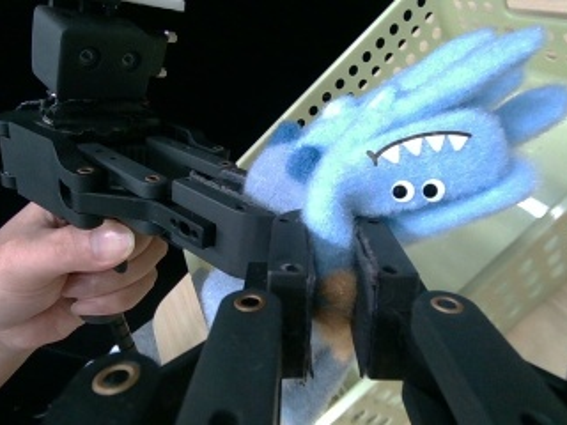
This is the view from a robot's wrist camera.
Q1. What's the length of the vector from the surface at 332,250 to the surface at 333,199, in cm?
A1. 1.2 centimetres.

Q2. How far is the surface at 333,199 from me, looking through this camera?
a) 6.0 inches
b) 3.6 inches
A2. b

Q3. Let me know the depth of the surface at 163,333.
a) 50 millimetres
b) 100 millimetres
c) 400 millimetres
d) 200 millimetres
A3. c

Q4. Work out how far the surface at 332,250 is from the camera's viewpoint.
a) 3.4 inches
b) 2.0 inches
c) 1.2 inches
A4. a

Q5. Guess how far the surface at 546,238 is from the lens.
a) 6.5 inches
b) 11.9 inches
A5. a

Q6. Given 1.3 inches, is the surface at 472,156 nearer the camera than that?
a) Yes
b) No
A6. b

